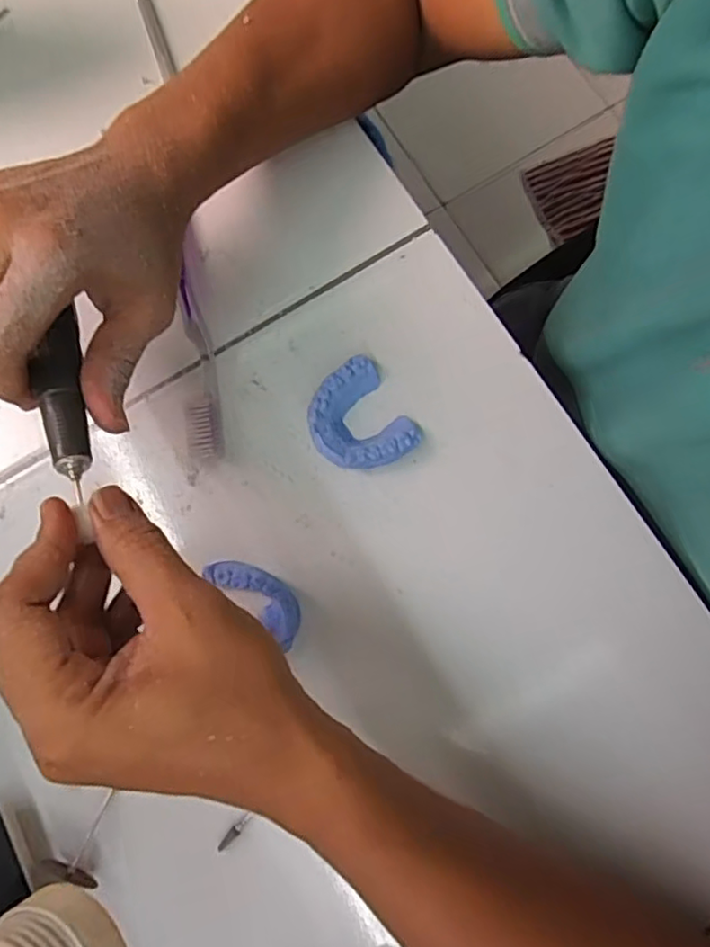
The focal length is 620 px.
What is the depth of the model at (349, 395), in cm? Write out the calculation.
Edges: (333, 371), (396, 462)
True size ≈ 6.4 cm
Size in the image = sqrt((396 - 333)^2 + (462 - 371)^2) = 111 px
Depth = focal length * true size / size in the image = 620 * 6.4 / 111 = 35.7 cm
